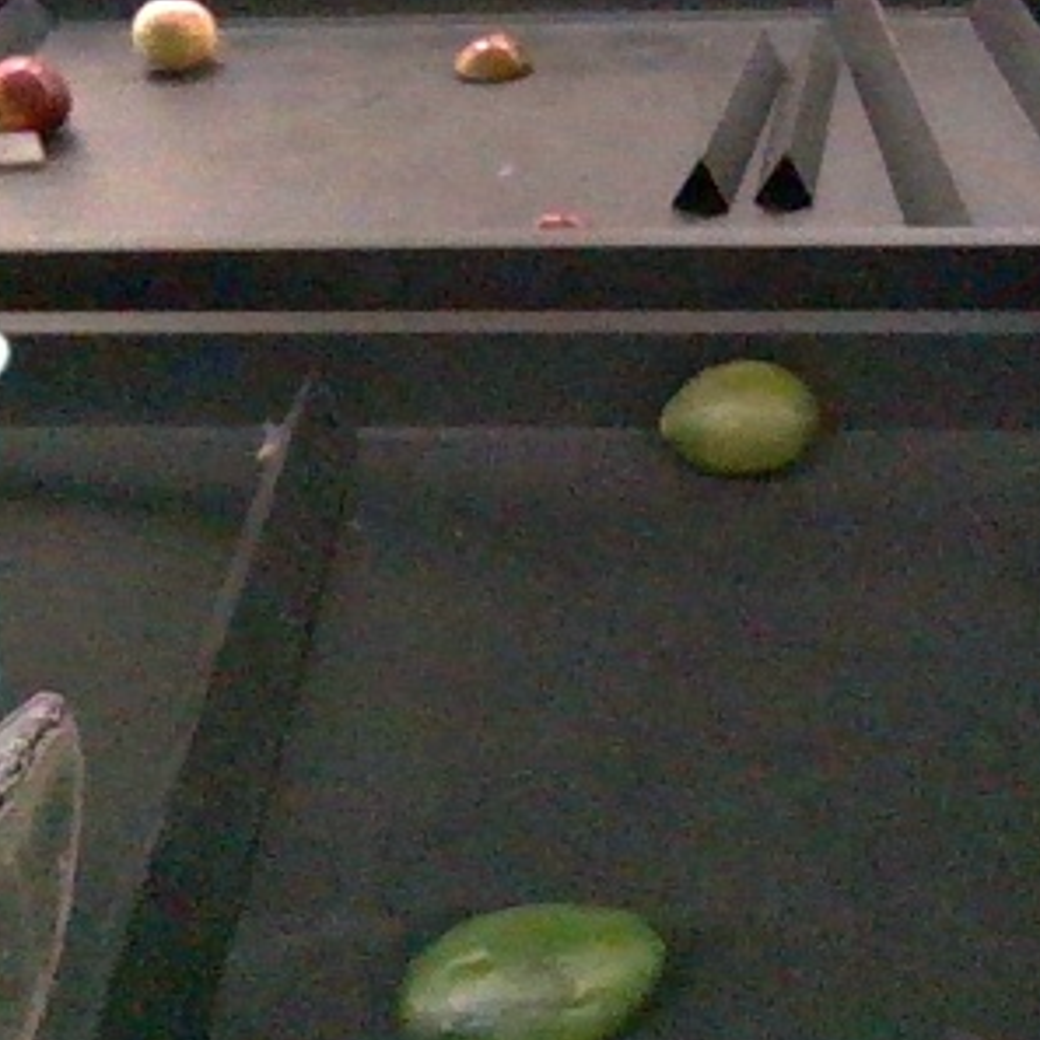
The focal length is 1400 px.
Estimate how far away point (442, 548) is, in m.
0.79
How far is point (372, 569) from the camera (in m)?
0.77
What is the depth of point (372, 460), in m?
0.85
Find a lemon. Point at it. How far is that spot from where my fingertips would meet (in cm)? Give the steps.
Where the fingertips would meet: pixel (646, 757), depth ≈ 10.0 cm
Lemon: pixel (740, 418), depth ≈ 81.1 cm
Ahead = object depth - fingertip depth = 81.1 - 10.0 = 71.1 cm
Right of the fingertips ≈ 11.0 cm
Down from the fingertips ≈ -3.7 cm
Distance = √(ahead² + right² + down²) = √(71.1² + 11.0² + (-3.7)²) = 72.0 cm
